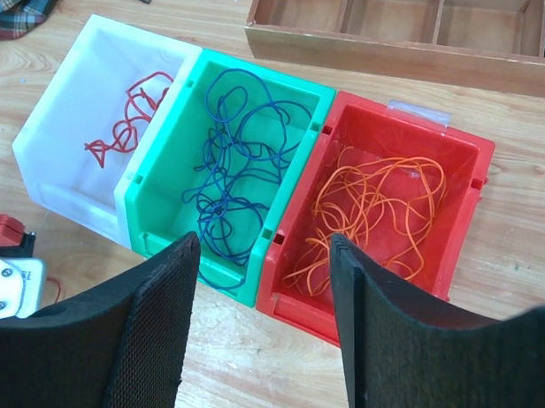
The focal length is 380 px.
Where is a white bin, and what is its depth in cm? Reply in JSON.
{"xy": [118, 52], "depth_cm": 37.5}
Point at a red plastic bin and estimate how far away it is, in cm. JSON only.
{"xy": [384, 132], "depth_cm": 30.2}
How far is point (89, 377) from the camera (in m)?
0.063
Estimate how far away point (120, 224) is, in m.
0.316
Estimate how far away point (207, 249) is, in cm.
35.3
